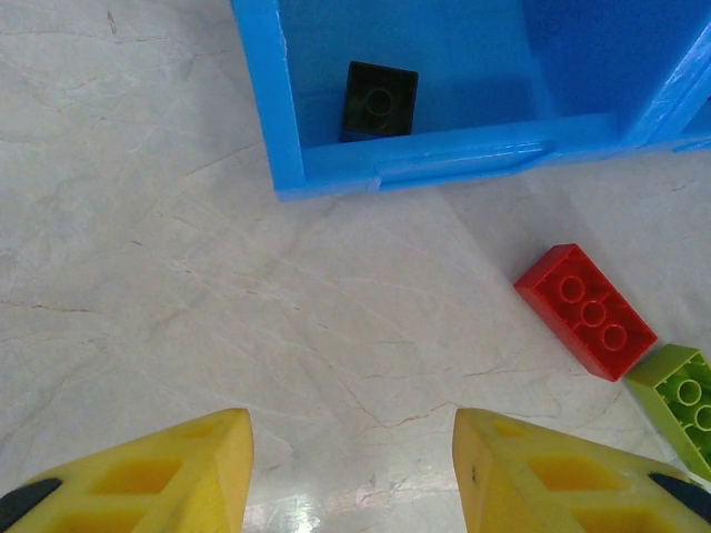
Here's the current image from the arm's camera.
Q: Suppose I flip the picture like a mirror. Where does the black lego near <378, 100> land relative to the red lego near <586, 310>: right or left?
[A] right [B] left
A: [A] right
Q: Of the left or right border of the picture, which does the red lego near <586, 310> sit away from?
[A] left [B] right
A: [A] left
